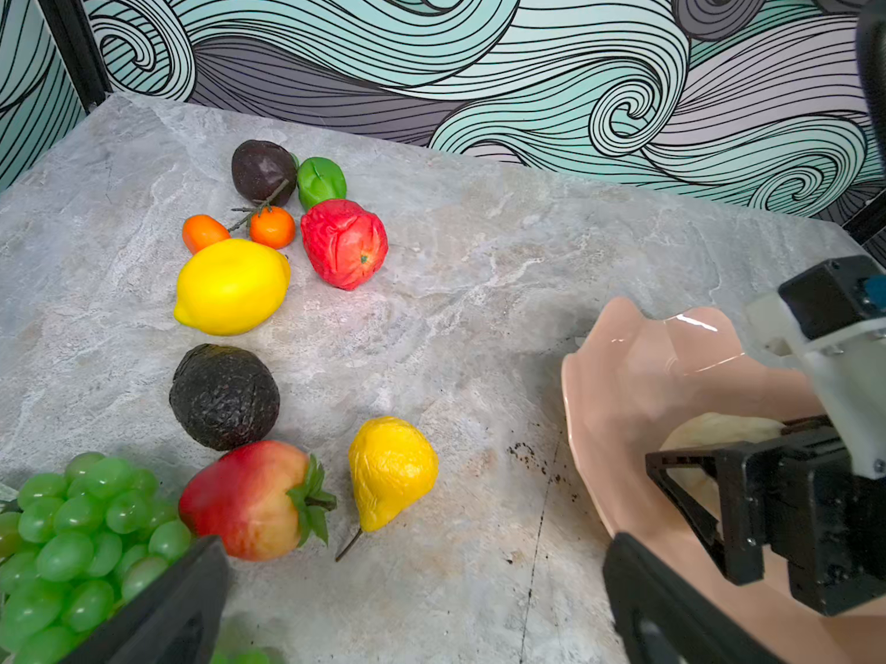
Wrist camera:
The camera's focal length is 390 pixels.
Would a finger opening of 100mm be wide enough for the dark avocado?
Options: No | Yes
Yes
In terms of width, is the wrinkled yellow fruit at pixel <391, 471> smaller than 30mm?
Options: No | Yes
No
what move in the camera's directions, left/right, up/down and forward/back, gets the red apple at pixel <344, 244> to where the wrinkled yellow fruit at pixel <391, 471> is?
Options: 45mm right, then 140mm down, then 99mm back | 45mm left, then 140mm down, then 99mm back | 45mm right, then 140mm up, then 99mm back | 45mm left, then 140mm up, then 99mm back
45mm right, then 140mm down, then 99mm back
